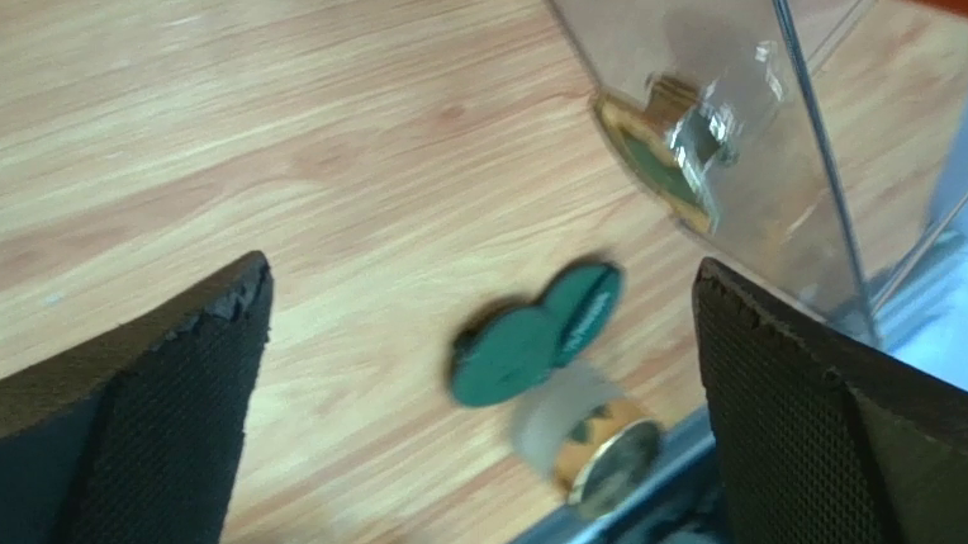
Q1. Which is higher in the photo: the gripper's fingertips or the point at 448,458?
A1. The gripper's fingertips are higher in the photo.

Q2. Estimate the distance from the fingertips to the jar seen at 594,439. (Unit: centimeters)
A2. Distance is 23.0 centimeters.

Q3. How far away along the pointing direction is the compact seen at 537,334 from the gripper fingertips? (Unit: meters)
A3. About 0.090 meters, forward only.

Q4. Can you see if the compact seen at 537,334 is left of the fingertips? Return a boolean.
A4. false

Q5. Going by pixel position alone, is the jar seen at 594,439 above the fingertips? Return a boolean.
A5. False.

